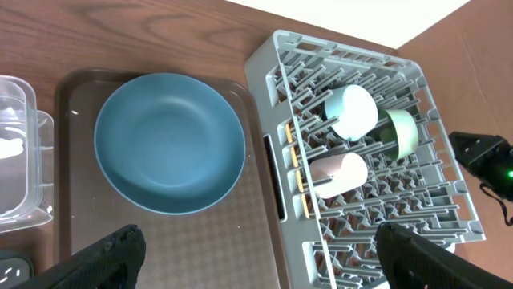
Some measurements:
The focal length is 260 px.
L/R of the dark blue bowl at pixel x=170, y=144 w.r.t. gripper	left
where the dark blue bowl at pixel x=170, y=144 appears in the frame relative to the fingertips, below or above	above
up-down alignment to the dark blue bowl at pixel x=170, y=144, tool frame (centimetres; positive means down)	10.1
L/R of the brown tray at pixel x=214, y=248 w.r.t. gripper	left
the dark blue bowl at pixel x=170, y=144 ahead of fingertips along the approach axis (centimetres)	28.5
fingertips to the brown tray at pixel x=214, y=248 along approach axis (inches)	8.1
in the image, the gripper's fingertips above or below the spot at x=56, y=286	above
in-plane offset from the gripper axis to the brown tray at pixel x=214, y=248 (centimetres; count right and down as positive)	-6.5, 23.4
